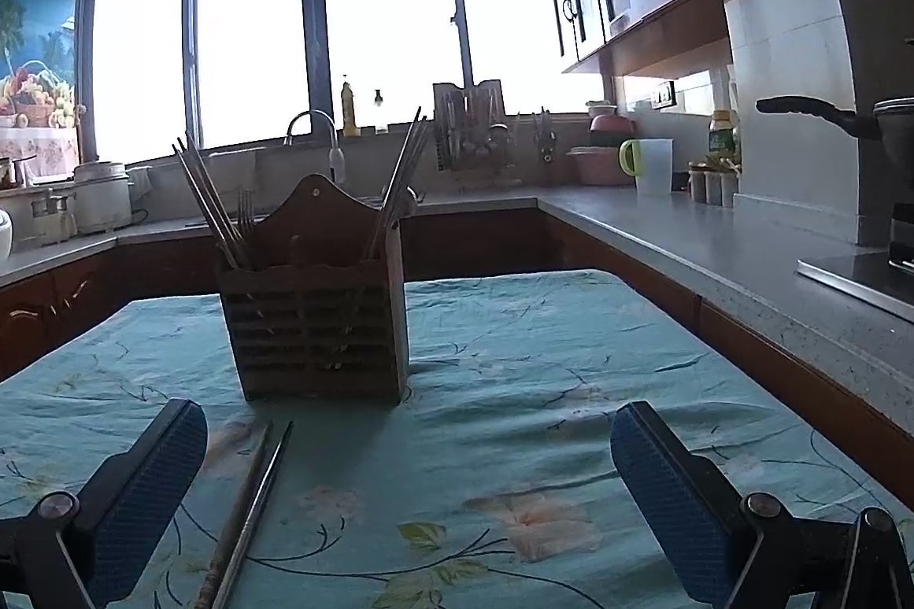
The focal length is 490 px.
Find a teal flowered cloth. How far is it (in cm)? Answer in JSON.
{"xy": [455, 568], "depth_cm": 19.8}
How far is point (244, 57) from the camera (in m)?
2.062
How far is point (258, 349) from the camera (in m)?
0.387
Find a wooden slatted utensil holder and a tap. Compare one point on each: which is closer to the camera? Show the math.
Wooden slatted utensil holder: pixel (315, 319), depth ≈ 37.4 cm
Tap: pixel (337, 153), depth ≈ 179.7 cm
Compare the depths: 37.4 < 179.7
Closer to the camera: wooden slatted utensil holder
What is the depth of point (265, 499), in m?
0.258
